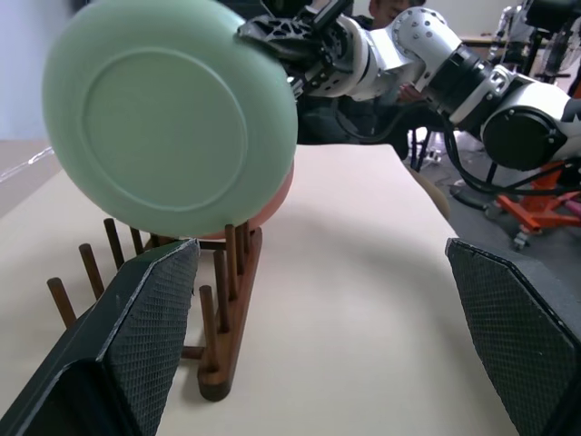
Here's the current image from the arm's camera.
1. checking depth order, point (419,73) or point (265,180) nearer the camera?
point (265,180)
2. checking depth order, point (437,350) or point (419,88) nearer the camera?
point (437,350)
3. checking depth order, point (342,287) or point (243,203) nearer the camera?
point (243,203)
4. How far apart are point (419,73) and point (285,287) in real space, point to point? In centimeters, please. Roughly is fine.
25
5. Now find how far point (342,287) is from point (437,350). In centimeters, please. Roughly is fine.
10
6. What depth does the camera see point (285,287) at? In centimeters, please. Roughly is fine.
36
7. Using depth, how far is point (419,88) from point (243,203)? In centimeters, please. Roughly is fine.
23
